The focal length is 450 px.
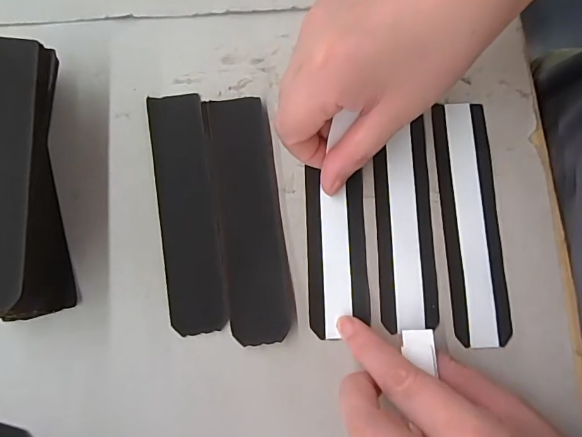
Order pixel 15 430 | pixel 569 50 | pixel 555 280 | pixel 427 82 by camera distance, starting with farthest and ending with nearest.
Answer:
pixel 569 50, pixel 555 280, pixel 15 430, pixel 427 82

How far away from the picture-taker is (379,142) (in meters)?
0.23

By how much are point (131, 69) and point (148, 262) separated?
121 millimetres

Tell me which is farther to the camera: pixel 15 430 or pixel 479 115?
pixel 479 115

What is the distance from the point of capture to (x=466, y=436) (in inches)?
7.35

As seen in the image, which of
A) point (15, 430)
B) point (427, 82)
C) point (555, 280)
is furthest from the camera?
point (555, 280)

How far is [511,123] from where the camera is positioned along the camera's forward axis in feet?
0.89

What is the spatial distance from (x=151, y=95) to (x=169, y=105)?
12mm

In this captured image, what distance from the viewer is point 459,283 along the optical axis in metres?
0.25

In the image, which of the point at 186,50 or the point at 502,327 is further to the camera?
the point at 186,50

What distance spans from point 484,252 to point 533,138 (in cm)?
7.5

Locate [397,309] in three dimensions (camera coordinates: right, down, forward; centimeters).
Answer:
(6.0, 5.1, 25.4)

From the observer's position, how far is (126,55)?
10.84 inches

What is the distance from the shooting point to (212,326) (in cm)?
24.3

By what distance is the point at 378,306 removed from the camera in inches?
9.79

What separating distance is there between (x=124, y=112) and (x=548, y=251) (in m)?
0.26

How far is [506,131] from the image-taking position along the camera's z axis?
271 millimetres

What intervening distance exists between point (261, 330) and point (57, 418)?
0.12 metres

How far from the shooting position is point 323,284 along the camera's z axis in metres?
0.25

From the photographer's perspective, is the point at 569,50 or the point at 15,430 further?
the point at 569,50

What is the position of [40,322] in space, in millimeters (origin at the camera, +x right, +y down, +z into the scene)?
(-137, 57, 239)

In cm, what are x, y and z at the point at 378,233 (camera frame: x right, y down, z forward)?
(5.0, 0.9, 26.0)

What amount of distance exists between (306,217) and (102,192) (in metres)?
0.12
